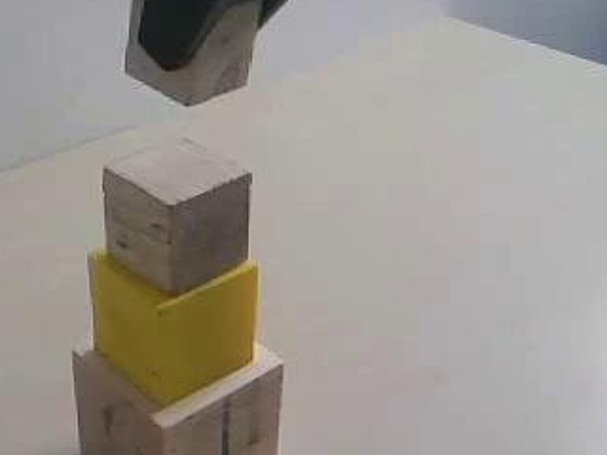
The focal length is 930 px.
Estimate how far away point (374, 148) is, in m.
0.843
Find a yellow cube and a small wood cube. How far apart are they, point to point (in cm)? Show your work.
Yellow cube: pixel (173, 344), depth ≈ 43.3 cm
Small wood cube: pixel (173, 194), depth ≈ 40.6 cm
Offset across the image ≈ 6.7 cm
Depth offset = 43.3 − 40.6 = 2.7 cm
Straight-line distance = √(offset across the image² + depth offset²) = √(6.7² + 2.7²) = 7.2 cm
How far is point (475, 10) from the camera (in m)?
1.120
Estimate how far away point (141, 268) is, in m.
0.435
